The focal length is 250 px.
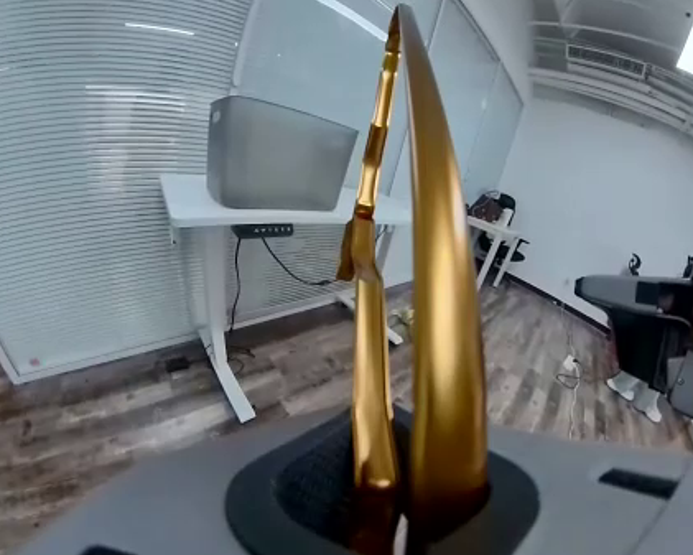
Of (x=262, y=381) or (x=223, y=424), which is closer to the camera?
(x=223, y=424)

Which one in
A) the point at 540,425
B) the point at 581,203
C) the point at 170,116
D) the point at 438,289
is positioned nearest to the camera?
the point at 438,289

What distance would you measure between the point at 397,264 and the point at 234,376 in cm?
155.5

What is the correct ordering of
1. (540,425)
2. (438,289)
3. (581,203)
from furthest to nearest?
(581,203)
(540,425)
(438,289)

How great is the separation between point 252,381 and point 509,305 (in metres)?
2.51

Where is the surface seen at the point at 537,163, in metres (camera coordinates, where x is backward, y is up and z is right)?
(-2.515, 1.508, 2.421)

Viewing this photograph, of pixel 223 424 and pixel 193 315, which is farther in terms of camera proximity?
pixel 193 315

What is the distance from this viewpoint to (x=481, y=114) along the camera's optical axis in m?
1.90

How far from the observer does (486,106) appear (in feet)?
6.23

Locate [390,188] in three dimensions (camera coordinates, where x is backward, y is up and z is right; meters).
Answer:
(-1.607, 0.603, 0.291)

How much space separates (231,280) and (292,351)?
0.48 meters

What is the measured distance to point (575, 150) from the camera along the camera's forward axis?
217.2 centimetres

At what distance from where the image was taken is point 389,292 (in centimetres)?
210.7

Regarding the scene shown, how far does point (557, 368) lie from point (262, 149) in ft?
7.42

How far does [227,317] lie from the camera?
4.244 feet

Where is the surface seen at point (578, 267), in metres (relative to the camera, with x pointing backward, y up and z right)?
(-2.394, 0.152, 2.940)

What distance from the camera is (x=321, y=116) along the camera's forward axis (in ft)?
3.56

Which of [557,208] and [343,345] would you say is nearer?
[343,345]

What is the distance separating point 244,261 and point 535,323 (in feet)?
8.54

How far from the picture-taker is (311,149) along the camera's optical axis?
1.832 ft

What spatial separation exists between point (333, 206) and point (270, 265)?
2.459ft

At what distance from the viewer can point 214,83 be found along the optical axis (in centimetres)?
75.4

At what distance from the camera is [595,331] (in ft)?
7.15
